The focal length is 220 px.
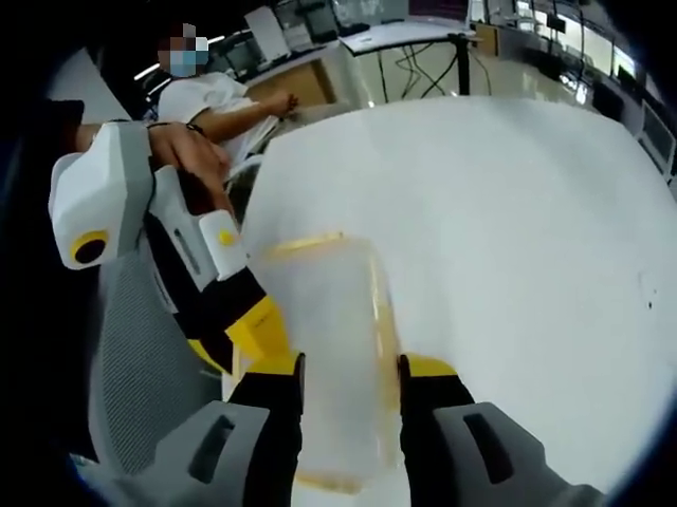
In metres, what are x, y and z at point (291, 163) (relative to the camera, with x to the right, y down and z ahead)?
(-0.096, -0.161, 0.352)

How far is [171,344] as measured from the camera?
19.8cm

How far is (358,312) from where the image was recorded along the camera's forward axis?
7.95 inches

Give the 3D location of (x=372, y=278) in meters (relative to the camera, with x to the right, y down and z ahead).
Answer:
(0.024, 0.020, 0.212)

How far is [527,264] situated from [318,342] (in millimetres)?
218

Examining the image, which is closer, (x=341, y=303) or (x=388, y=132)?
(x=341, y=303)

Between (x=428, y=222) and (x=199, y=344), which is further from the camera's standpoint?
(x=428, y=222)

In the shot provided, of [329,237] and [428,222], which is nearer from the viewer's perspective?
[428,222]

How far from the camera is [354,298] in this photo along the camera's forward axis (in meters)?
0.209

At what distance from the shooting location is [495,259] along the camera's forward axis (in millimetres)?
183

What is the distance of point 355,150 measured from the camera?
316 mm

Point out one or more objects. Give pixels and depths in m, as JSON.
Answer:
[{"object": "white table", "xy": [508, 243], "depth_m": 0.185}]

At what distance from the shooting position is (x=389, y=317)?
0.626 feet

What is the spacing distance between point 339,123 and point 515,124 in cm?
33.7

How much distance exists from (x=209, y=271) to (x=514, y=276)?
0.235 meters

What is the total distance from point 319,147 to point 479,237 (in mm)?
289

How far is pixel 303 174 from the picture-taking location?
323mm

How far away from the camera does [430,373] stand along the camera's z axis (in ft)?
0.273
